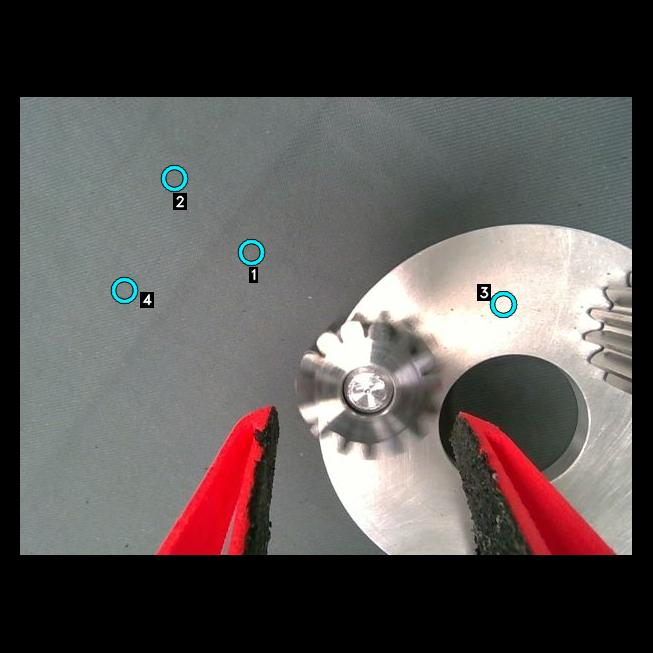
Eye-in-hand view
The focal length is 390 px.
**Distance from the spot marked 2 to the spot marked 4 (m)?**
0.047

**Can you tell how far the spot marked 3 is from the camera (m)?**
0.130

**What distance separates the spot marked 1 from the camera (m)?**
0.144

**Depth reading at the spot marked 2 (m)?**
0.143

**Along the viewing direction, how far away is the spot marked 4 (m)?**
0.152

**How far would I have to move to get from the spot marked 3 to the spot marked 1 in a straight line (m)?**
0.091

